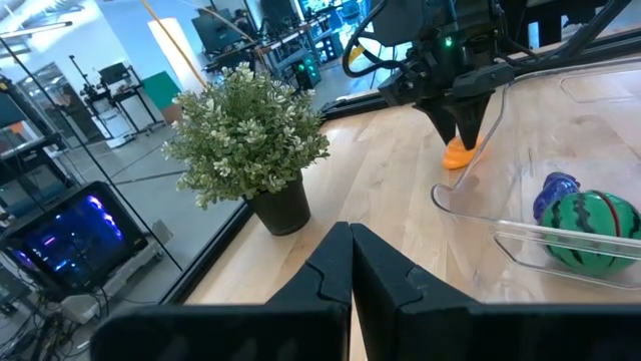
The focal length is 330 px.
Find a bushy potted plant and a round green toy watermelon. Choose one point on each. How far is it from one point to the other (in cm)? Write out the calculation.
Bushy potted plant: pixel (245, 143), depth ≈ 33.9 cm
Round green toy watermelon: pixel (591, 212), depth ≈ 22.9 cm
Offset in the image plane ≈ 27.9 cm
Depth offset = 33.9 - 22.9 = 11.0 cm
Straight-line distance = sqrt(offset in the image plane^2 + depth offset^2) = sqrt(27.9^2 + 11.0^2) = 30.0 cm
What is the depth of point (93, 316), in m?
1.931
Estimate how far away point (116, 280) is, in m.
2.091
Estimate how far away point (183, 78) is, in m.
5.329
